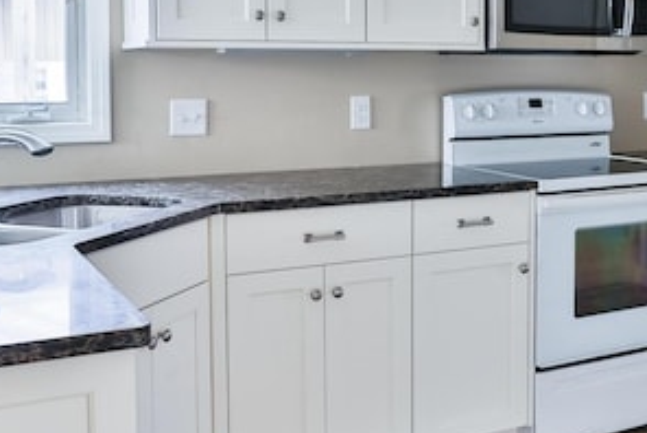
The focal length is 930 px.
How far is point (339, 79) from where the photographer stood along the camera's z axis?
3.23 meters

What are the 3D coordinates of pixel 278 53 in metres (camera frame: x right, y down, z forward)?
(-0.15, -0.55, 3.13)

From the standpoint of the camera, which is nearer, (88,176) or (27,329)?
(27,329)

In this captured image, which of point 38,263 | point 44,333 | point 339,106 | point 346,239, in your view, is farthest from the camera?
point 339,106

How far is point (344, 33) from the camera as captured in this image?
2890 millimetres

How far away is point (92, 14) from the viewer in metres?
2.96

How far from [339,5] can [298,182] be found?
565 millimetres

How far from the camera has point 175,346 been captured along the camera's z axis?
245 centimetres

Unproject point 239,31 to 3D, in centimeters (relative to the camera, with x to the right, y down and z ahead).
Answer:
(-25, -55, 278)

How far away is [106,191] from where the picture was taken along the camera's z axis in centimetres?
279

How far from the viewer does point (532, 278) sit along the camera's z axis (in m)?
2.92

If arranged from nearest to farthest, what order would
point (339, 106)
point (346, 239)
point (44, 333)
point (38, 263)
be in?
point (44, 333) → point (38, 263) → point (346, 239) → point (339, 106)

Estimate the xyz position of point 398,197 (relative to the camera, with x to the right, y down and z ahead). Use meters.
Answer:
(0.22, -0.05, 2.72)

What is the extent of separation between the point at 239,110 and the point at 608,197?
1.25m

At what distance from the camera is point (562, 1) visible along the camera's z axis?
3.16 metres

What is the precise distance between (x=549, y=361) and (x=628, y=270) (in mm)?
438

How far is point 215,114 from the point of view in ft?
10.2

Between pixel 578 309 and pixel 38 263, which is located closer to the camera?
pixel 38 263

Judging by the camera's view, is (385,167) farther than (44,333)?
Yes

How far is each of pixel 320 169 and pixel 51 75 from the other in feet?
2.94

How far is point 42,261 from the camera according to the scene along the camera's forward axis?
177 centimetres

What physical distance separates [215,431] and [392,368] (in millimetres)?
530

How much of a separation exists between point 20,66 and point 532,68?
181 centimetres
